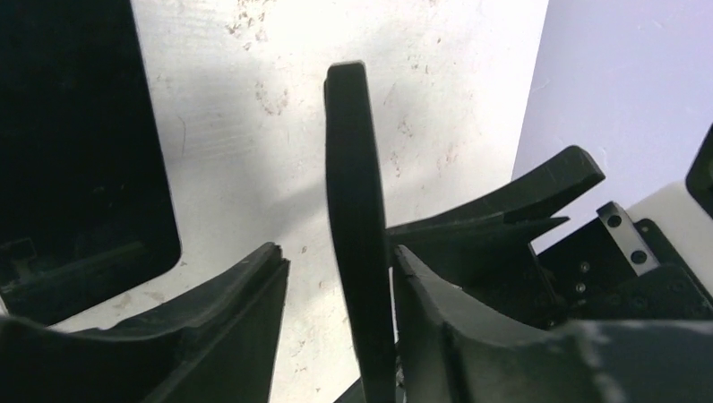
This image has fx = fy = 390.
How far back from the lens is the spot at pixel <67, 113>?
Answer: 139 millimeters.
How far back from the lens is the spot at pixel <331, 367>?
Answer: 363 millimeters.
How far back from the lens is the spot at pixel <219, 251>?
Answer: 222 millimeters.
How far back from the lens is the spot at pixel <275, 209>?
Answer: 248 millimeters.
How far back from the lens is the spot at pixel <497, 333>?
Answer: 66 millimeters.
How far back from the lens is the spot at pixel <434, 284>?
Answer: 101 millimeters.
